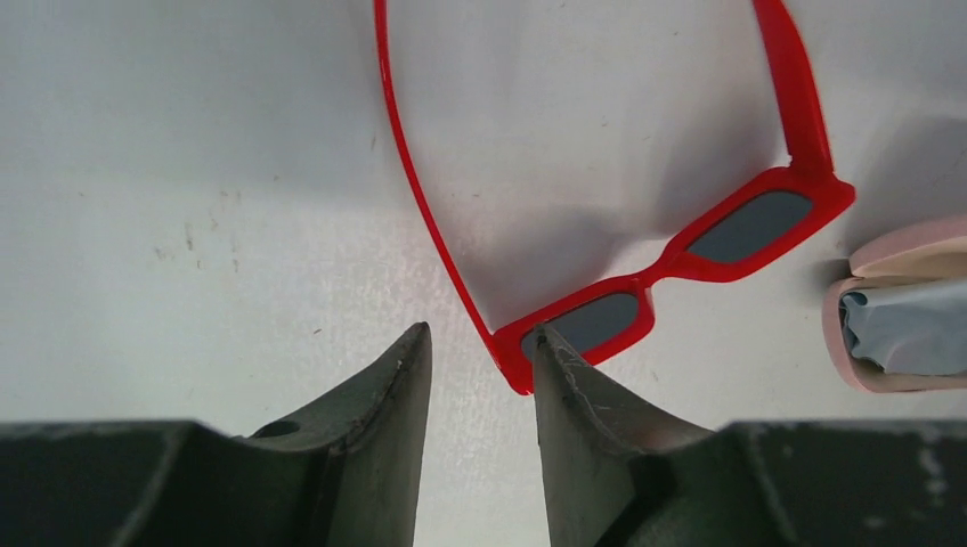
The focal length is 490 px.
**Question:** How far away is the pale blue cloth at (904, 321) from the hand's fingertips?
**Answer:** The gap is 10.3 in.

